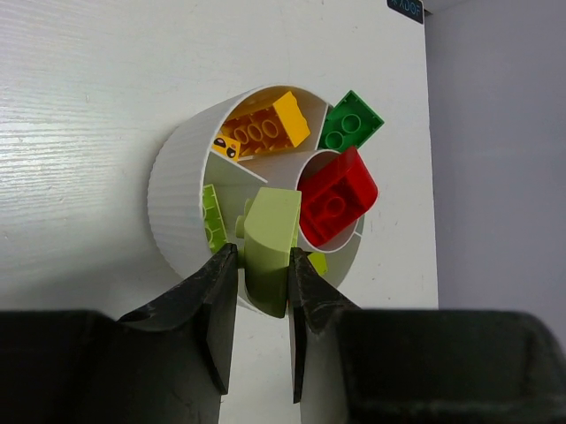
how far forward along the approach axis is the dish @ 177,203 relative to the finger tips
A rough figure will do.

45 mm

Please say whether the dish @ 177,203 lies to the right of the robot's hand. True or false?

False

